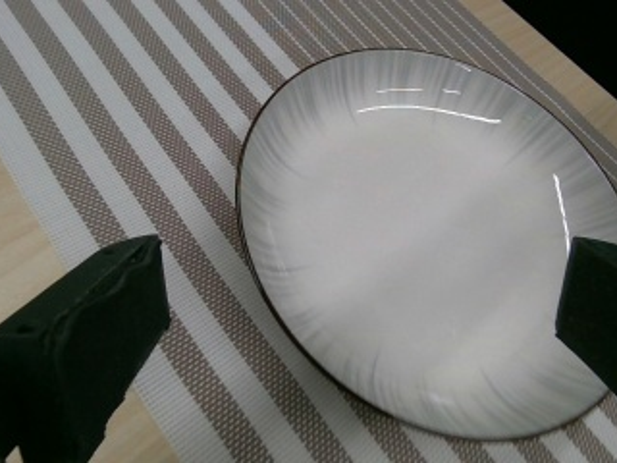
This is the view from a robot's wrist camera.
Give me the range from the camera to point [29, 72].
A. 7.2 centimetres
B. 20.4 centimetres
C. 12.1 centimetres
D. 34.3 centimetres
B. 20.4 centimetres
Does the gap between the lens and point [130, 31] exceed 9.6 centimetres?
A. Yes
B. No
A. Yes
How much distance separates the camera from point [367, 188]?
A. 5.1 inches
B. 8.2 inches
B. 8.2 inches
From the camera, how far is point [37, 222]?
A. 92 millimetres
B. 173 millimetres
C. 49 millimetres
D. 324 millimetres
B. 173 millimetres
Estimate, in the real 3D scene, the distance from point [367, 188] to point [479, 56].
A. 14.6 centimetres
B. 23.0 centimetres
A. 14.6 centimetres
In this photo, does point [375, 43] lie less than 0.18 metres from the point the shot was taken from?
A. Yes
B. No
B. No
